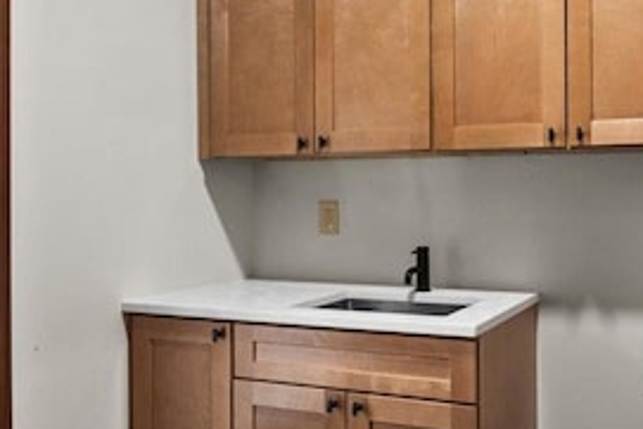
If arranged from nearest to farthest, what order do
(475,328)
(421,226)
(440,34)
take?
(475,328)
(440,34)
(421,226)

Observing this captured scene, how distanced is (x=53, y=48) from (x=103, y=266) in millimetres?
639

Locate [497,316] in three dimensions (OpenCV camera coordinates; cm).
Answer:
(48, 28, 192)

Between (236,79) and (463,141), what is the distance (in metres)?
0.87

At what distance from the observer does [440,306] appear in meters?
2.31

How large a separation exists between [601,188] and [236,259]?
1.38 m

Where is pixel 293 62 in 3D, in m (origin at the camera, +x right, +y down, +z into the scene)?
(-0.08, -0.49, 2.41)

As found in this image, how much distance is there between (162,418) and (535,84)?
1.51 m

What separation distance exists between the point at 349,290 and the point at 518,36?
3.48ft

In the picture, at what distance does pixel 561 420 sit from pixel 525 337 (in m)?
0.32

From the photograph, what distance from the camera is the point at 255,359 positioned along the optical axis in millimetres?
2155

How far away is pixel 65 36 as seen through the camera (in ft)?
7.20

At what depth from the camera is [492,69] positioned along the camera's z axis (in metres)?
2.05

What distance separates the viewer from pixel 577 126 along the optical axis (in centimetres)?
192

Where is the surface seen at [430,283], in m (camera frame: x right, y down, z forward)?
(0.39, 0.24, 2.49)

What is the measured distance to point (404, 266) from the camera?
8.44 feet

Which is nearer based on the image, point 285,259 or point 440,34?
point 440,34

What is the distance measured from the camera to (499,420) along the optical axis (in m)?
1.97

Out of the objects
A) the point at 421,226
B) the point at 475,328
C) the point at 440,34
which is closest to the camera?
the point at 475,328

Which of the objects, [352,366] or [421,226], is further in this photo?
[421,226]

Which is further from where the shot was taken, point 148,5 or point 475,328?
point 148,5

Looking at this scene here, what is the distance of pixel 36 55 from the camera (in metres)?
2.12

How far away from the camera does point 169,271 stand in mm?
2542
